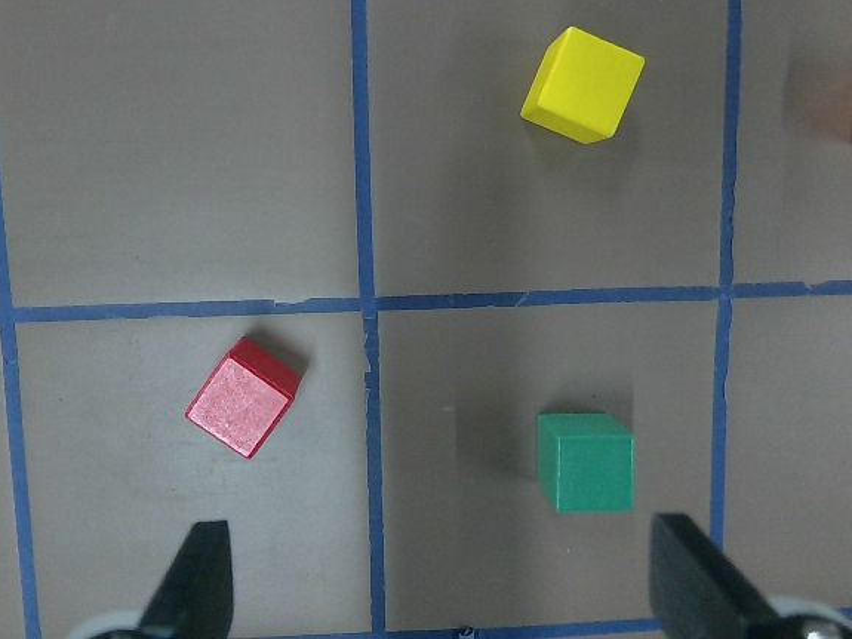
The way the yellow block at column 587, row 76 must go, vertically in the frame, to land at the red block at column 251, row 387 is down.
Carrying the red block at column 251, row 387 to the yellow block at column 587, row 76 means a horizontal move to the right in the frame.
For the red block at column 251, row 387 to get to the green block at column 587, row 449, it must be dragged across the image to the right.
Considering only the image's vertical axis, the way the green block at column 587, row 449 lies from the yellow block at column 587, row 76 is down.
